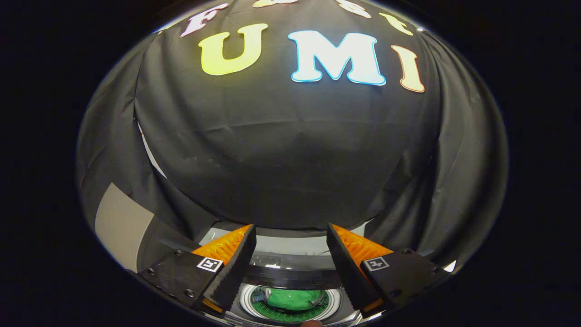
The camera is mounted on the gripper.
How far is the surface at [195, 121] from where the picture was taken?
55.7 cm
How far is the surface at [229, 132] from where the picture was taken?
60.0 cm
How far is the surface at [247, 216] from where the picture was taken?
95.6 cm
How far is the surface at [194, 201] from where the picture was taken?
87.1 cm
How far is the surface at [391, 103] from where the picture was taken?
47.3 cm
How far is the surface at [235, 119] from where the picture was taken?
56.7 cm
